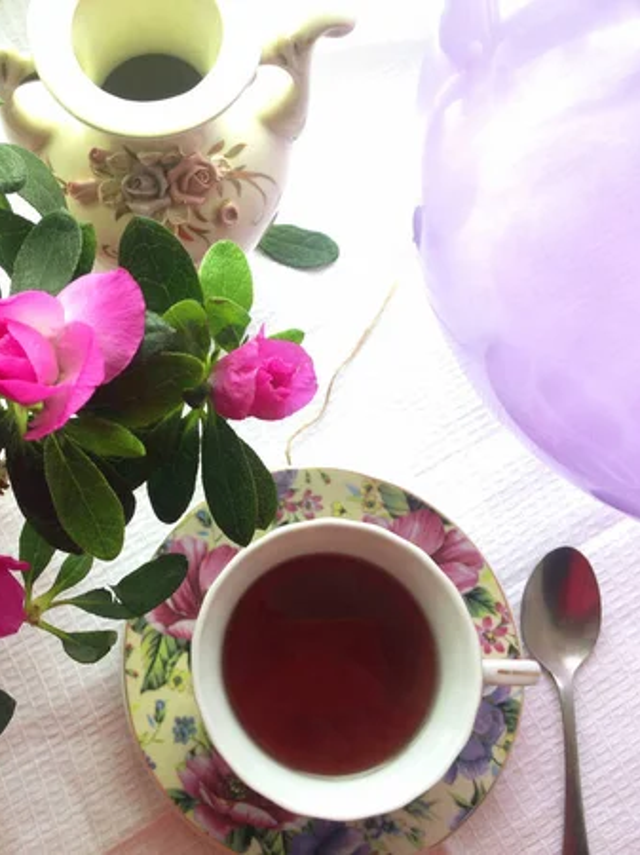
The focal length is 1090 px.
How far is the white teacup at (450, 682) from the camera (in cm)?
54.9
